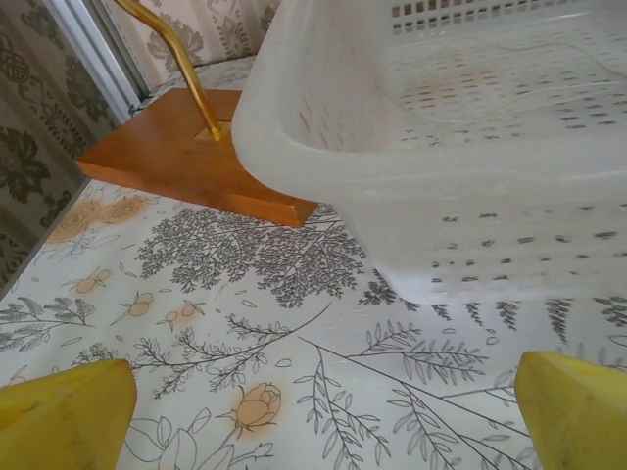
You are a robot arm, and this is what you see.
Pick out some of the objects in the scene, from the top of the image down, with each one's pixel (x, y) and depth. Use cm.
- wooden stand with gold rod: [180, 147], 28.4 cm
- white plastic basket: [474, 150], 7.3 cm

